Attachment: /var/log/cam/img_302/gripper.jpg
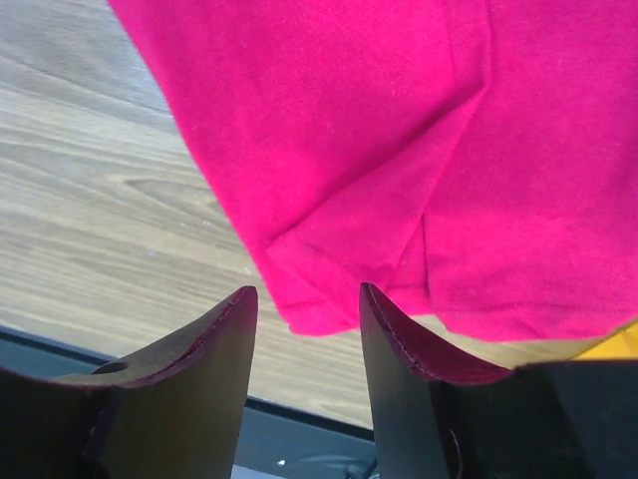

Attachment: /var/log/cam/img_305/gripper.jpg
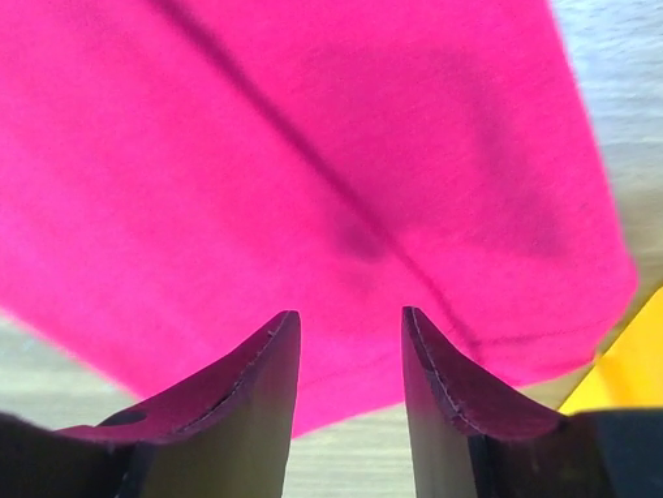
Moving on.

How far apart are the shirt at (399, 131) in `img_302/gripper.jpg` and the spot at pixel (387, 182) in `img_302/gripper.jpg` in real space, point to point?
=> 0.024 m
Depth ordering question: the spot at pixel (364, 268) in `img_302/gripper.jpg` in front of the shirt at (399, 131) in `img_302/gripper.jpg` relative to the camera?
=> No
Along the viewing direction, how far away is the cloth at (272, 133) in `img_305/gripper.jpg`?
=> 0.154 m
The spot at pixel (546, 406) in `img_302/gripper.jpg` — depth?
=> 0.033 m
